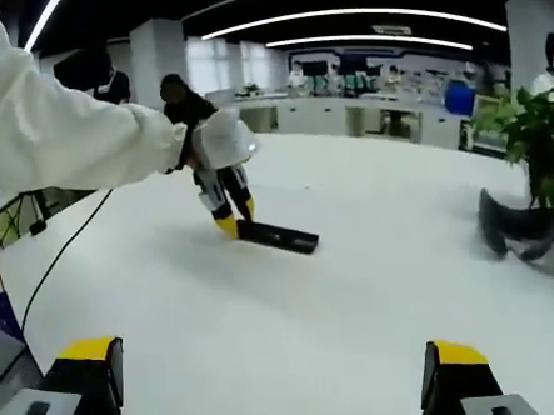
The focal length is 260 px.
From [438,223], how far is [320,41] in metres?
5.205

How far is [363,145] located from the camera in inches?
35.86

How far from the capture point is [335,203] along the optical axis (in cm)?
52.0

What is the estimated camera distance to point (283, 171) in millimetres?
706

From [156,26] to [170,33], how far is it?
24.4cm

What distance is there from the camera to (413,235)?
397 millimetres

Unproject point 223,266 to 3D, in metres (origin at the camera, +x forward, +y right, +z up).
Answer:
(0.371, -0.078, -0.086)

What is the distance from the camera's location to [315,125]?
2520 mm

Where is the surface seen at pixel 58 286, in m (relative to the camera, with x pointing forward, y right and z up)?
(0.329, -0.383, -0.136)

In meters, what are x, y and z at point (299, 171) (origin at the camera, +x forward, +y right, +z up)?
(0.703, 0.060, 0.096)

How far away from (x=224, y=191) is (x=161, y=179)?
18.60 inches

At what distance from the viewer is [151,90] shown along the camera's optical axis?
9.754ft

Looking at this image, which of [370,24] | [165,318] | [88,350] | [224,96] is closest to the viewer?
[88,350]

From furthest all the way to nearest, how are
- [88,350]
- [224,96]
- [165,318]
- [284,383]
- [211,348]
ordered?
[224,96], [165,318], [211,348], [284,383], [88,350]

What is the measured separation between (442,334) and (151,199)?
2.189 ft

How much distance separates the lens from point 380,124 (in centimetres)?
271.8

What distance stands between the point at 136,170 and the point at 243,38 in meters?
5.316

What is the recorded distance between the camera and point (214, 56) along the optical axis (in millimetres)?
4124

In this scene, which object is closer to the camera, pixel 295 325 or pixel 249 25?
pixel 295 325

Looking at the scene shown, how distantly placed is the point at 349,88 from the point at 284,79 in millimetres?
1437

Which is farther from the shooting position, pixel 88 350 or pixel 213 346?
pixel 213 346

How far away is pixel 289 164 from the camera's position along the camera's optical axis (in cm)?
76.0

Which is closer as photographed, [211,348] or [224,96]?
[211,348]
